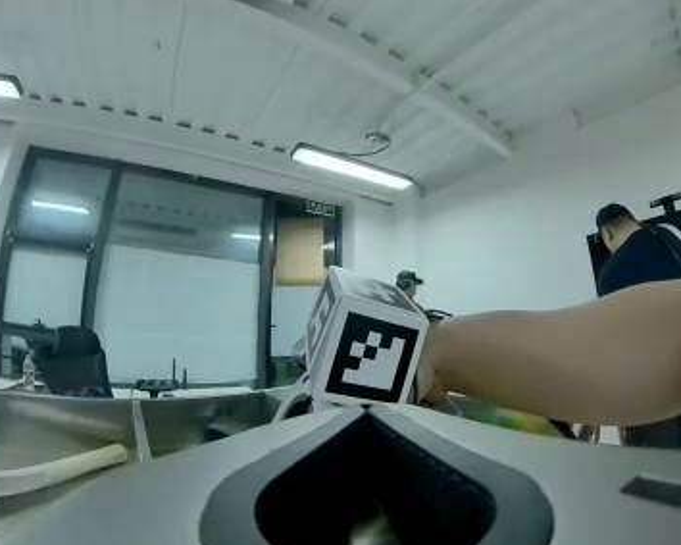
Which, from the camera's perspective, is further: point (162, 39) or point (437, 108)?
point (437, 108)

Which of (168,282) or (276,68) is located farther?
(168,282)

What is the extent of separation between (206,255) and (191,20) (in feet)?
6.629

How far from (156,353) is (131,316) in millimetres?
400

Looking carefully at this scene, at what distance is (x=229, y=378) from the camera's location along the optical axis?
2.769m

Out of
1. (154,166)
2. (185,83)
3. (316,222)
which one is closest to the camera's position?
(185,83)

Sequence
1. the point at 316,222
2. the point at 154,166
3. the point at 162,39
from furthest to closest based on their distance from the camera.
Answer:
1. the point at 316,222
2. the point at 154,166
3. the point at 162,39

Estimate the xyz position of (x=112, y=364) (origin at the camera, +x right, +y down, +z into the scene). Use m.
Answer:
(-2.046, 0.828, 2.233)

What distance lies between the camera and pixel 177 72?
5.780 ft

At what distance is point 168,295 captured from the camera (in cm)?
257.0

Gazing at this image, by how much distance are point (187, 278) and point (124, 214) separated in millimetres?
855

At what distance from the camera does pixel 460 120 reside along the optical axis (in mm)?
2112

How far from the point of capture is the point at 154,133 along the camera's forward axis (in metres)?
2.262

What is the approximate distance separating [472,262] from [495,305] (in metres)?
0.525

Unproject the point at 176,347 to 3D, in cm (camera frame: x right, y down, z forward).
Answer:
(-155.3, 70.8, 255.5)

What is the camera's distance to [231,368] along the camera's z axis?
9.164 ft

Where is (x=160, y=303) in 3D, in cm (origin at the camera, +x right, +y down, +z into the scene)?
(-168.2, 29.3, 252.8)

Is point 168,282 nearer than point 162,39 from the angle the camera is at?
No

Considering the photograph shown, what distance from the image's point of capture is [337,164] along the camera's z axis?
94.23 inches

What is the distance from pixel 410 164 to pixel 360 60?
168.0 centimetres

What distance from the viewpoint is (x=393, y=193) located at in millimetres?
3726

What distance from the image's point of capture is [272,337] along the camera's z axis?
9.993 ft

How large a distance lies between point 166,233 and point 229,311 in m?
0.970
